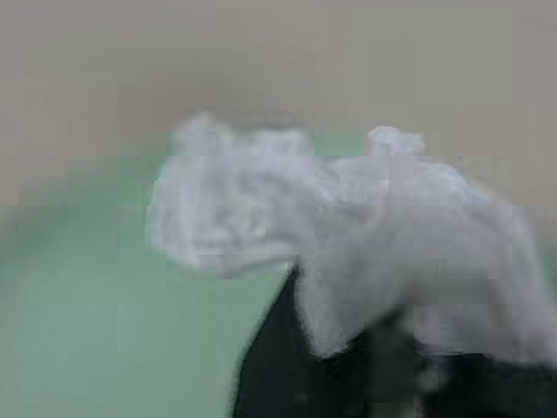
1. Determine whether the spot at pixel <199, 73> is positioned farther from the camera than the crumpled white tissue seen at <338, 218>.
Yes
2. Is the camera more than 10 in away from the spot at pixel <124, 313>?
No
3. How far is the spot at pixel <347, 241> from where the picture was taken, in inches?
That's 2.9 in.
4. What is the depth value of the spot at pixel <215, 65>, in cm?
25.0 cm or so.
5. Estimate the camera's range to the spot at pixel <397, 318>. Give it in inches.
That's 2.8 in.
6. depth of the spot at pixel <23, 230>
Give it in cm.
About 19.8 cm from the camera.
